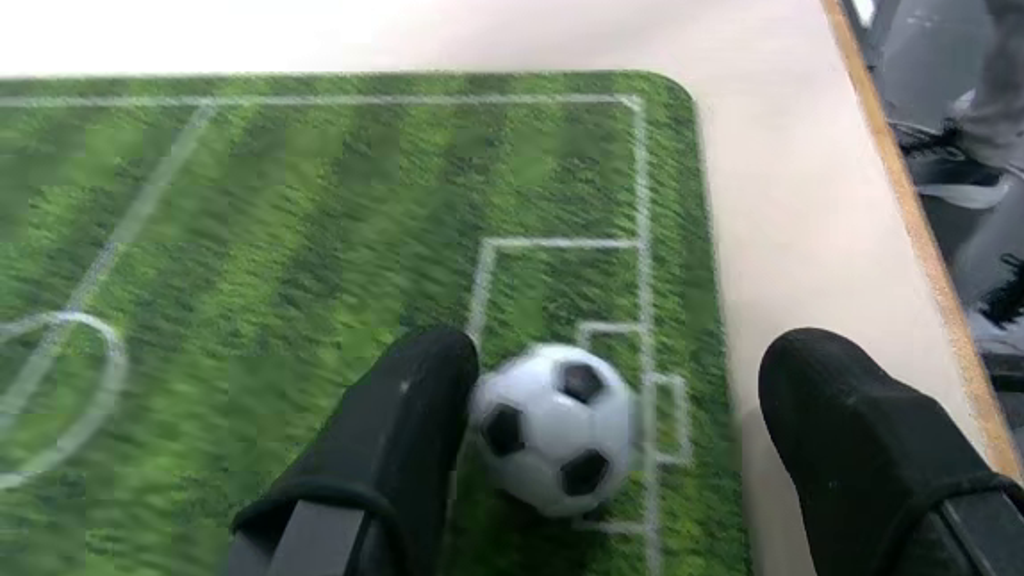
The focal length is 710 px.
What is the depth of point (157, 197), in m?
0.14
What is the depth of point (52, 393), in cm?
11.4
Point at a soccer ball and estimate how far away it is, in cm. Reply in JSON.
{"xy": [555, 430], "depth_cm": 8.5}
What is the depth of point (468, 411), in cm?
10.0
